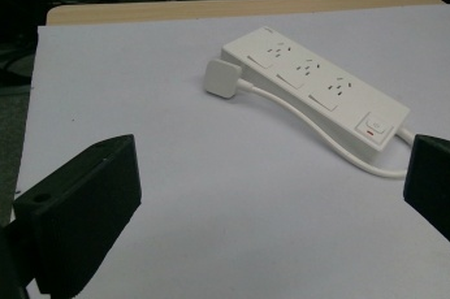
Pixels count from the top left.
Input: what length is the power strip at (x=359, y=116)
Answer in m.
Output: 0.210
